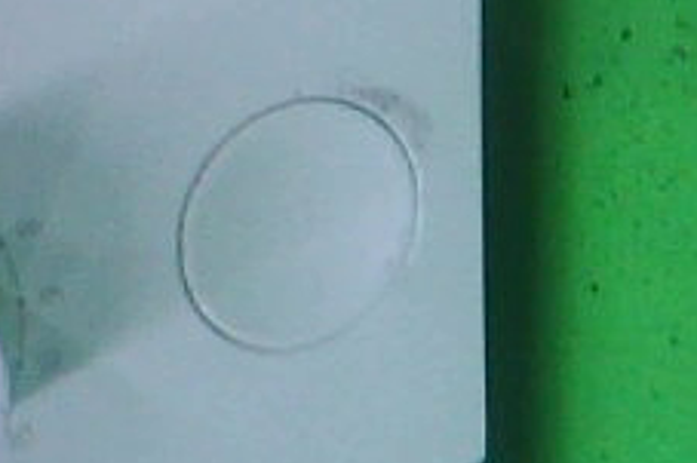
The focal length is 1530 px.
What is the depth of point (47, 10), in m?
0.178
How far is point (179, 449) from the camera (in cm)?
20.6
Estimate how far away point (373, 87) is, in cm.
19.9
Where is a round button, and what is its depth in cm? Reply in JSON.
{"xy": [299, 222], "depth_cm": 20.1}
